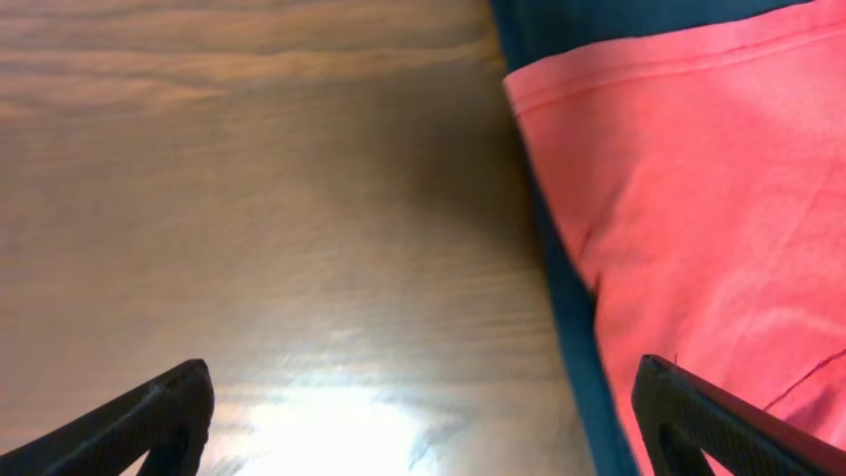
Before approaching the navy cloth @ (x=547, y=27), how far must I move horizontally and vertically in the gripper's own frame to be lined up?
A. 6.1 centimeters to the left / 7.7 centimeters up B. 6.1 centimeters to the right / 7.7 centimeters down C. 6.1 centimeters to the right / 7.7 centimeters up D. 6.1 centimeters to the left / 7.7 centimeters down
C.
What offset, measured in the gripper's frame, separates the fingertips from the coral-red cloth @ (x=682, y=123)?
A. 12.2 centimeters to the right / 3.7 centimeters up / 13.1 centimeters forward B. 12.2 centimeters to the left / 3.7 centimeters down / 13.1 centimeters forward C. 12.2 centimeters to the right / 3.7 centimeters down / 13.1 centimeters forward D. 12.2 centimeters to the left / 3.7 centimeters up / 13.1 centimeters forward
A.
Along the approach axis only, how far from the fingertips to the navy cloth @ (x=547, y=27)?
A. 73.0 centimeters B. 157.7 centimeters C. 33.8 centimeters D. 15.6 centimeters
D.
